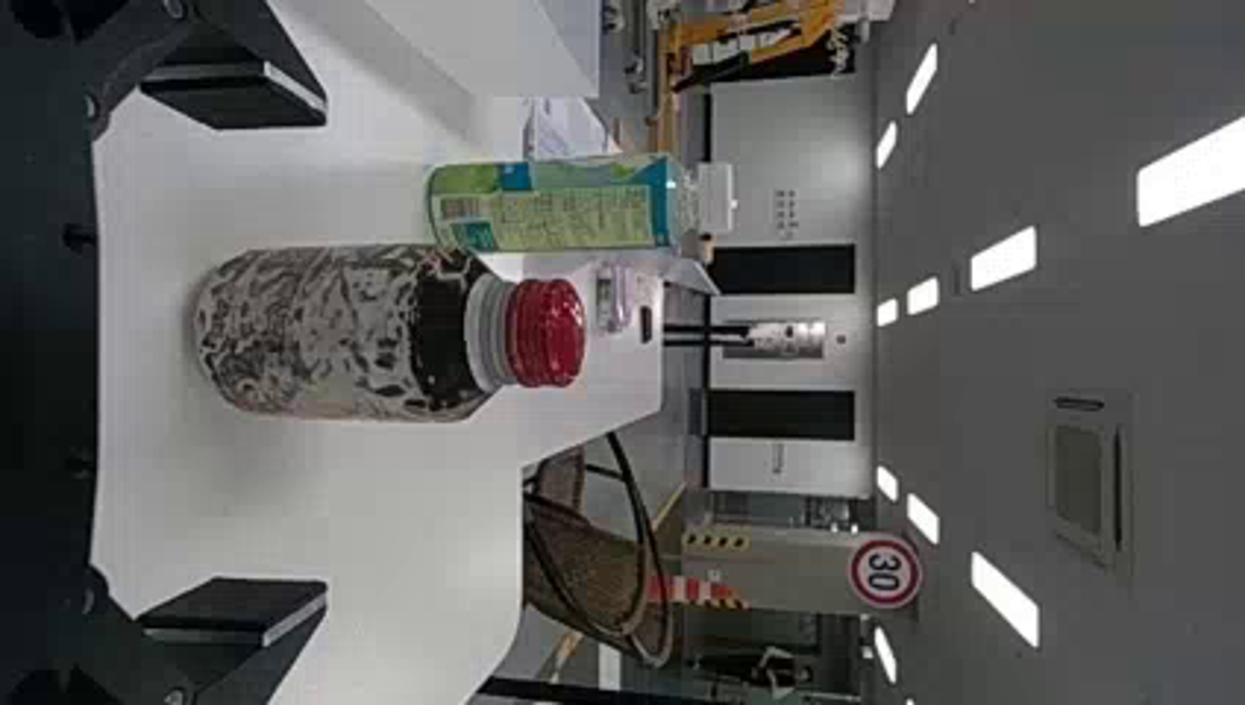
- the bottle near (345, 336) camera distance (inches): 8.1
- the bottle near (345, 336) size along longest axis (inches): 5.3
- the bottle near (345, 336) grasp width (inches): 2.3
